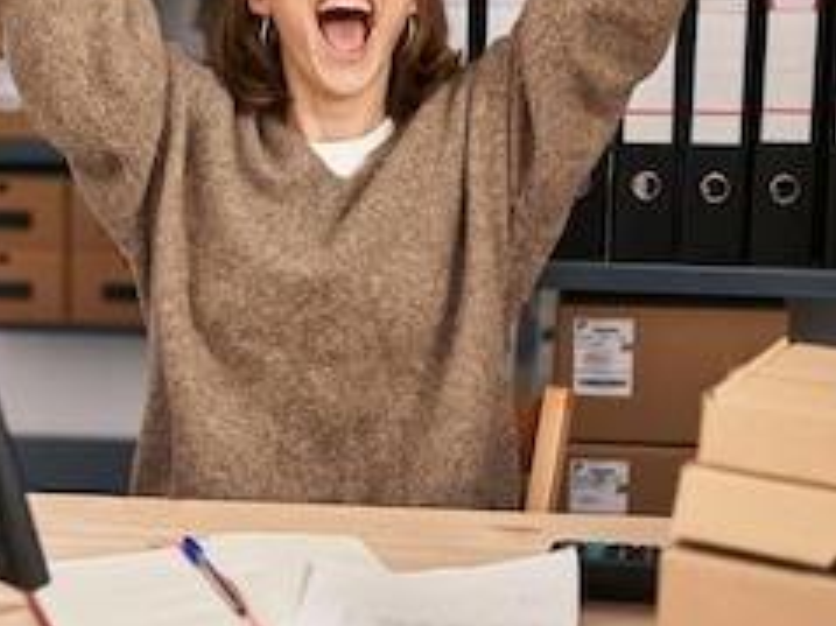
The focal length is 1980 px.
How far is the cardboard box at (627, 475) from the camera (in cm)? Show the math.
Edges: (565, 478), (678, 482)
True span ≈ 15.3 cm
Apparent span = √((678 - 565)² + (482 - 478)²) = 113 px
Distance = focal length · true span / apparent span = 1980 · 15.3 / 113 = 268.1 cm
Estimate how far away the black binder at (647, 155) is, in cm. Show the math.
Edges: (676, 26), (664, 263)
True span ≈ 31.7 cm
Apparent span = √((676 - 664)² + (263 - 26)²) = 237 px
Distance = focal length · true span / apparent span = 1980 · 31.7 / 237 = 264.8 cm
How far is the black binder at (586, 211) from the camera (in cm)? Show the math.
Edges: (611, 148), (568, 262)
True span ≈ 16.3 cm
Apparent span = √((611 - 568)² + (262 - 148)²) = 122 px
Distance = focal length · true span / apparent span = 1980 · 16.3 / 122 = 264.5 cm
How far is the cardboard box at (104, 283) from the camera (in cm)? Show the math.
Edges: (104, 248), (104, 329)
True span ≈ 14.3 cm
Apparent span = 329 - 248 = 81 px
Distance = focal length · true span / apparent span = 1980 · 14.3 / 81 = 349.6 cm
